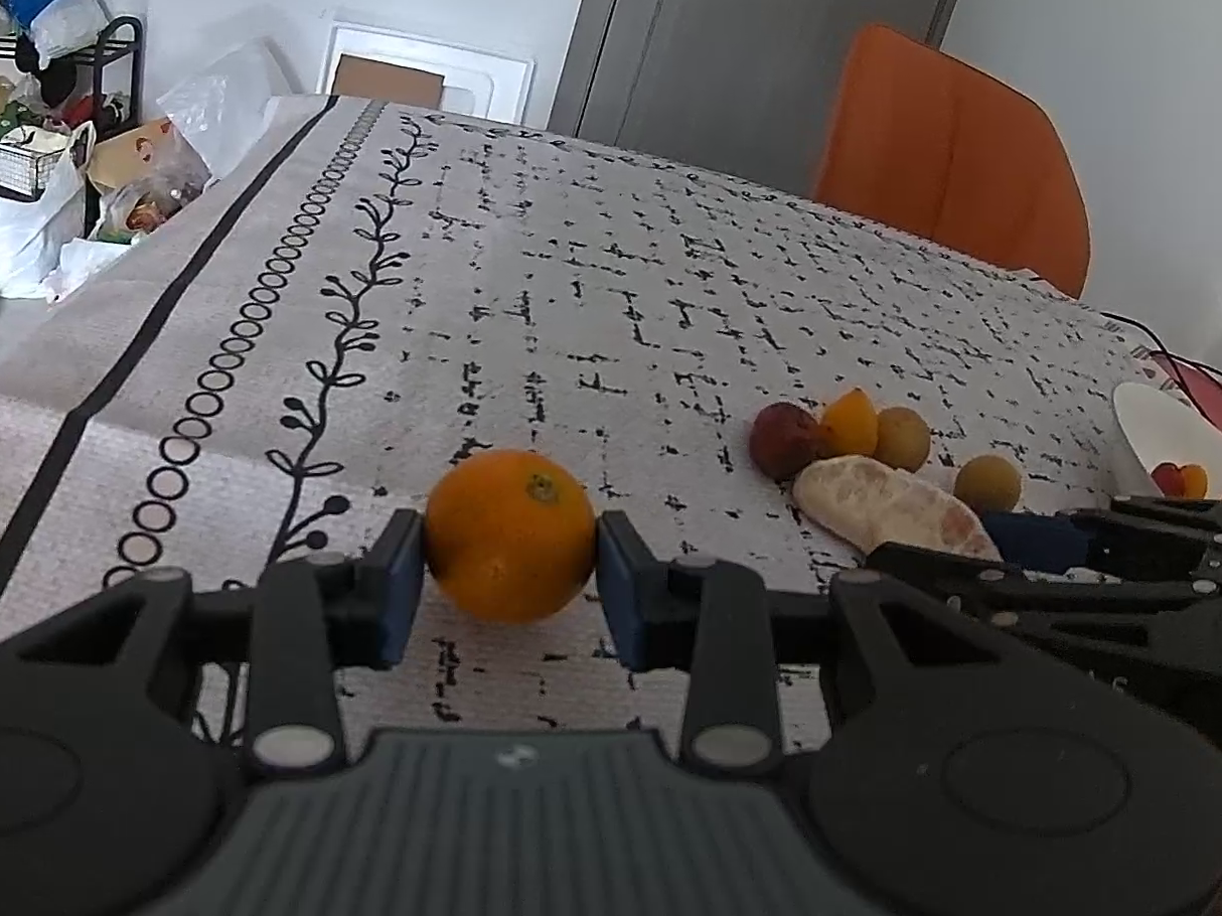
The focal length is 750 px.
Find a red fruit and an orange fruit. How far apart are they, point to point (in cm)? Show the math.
Red fruit: pixel (786, 439), depth ≈ 23.6 cm
Orange fruit: pixel (507, 515), depth ≈ 13.9 cm
Gap across the image ≈ 9.1 cm
Depth gap = 23.6 - 13.9 = 9.7 cm
Total distance = √(gap across the image² + depth gap²) = √(9.1² + 9.7²) = 13.3 cm
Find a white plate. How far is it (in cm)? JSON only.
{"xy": [1144, 430], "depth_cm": 31.2}
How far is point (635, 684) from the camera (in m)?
0.16
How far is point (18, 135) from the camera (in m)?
1.26
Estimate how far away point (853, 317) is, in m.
0.36
